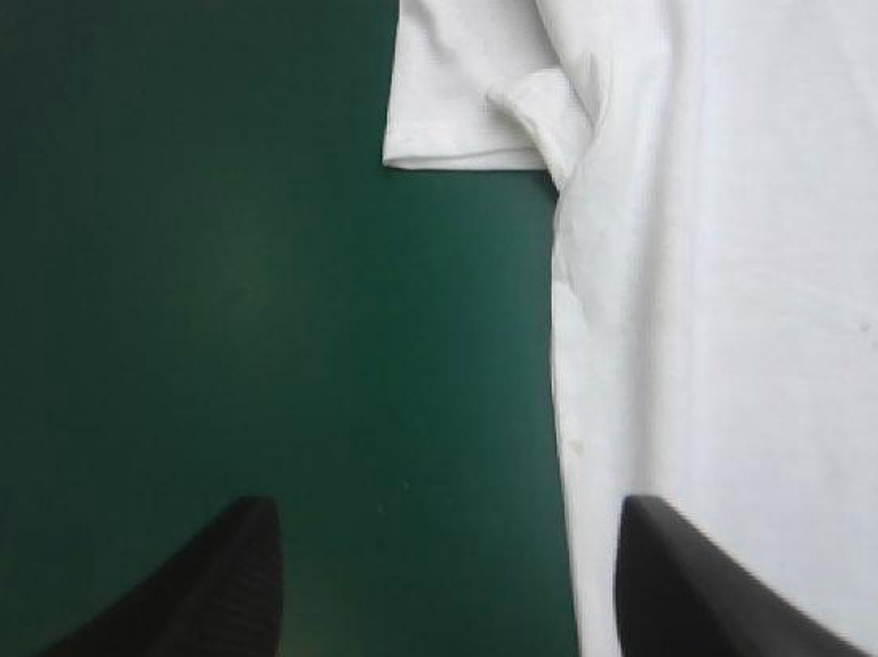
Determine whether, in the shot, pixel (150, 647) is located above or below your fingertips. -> below
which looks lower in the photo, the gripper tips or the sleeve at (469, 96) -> the gripper tips
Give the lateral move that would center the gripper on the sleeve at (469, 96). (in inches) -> right 0.4
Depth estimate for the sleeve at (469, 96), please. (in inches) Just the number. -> 13.8
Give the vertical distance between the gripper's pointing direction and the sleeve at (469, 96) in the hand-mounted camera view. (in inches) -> up 2.0
